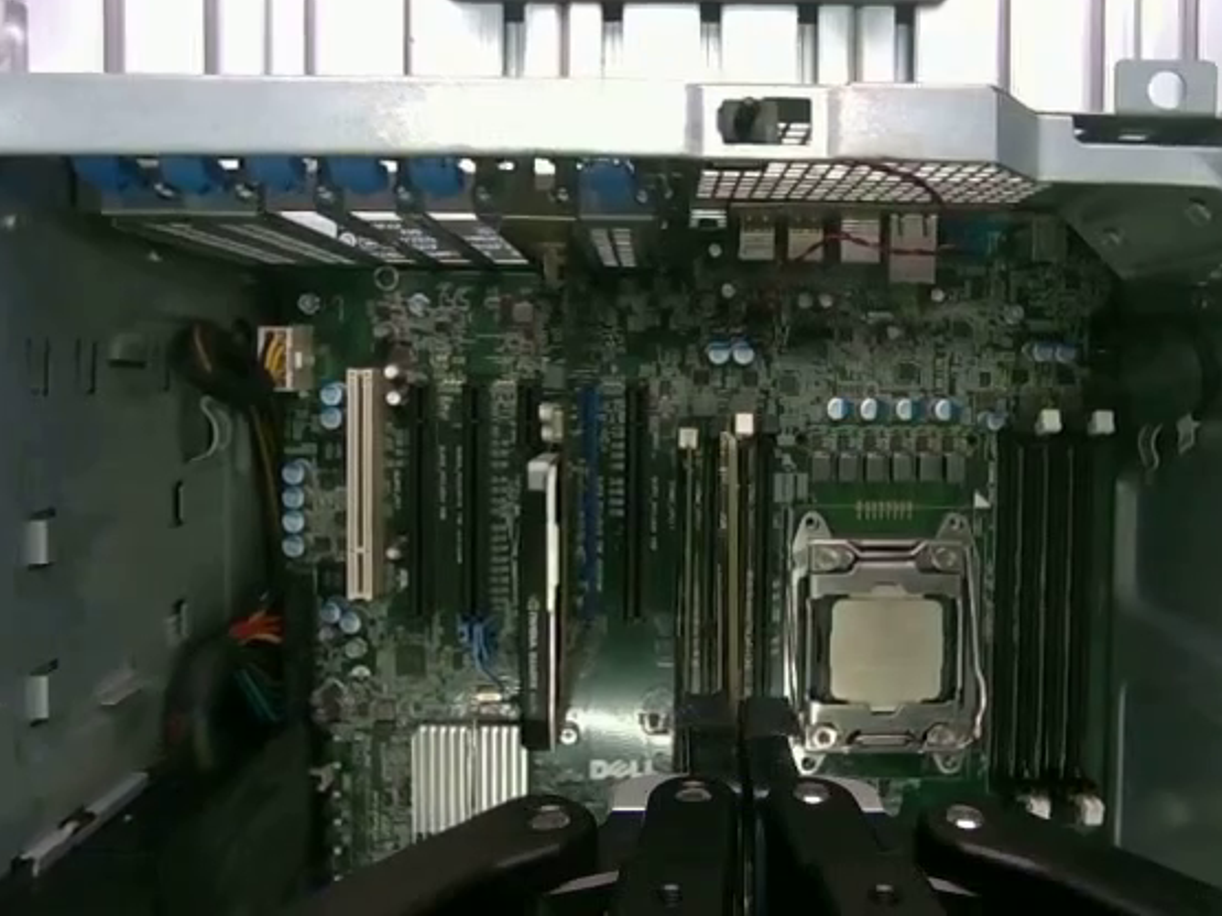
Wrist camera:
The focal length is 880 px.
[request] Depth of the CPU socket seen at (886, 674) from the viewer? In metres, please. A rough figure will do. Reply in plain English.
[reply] The distance between the lens and the CPU socket seen at (886, 674) is 0.33 metres.
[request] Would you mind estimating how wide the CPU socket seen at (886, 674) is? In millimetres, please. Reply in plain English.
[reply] Measured across, the CPU socket seen at (886, 674) comes to 74 millimetres.
